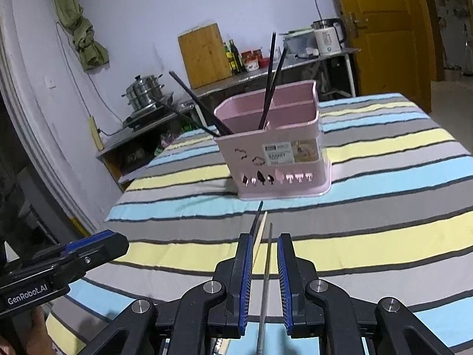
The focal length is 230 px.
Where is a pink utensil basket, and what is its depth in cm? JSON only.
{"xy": [278, 161], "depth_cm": 31.2}
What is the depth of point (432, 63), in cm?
226.3
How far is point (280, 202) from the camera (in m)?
0.334
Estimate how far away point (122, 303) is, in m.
0.255
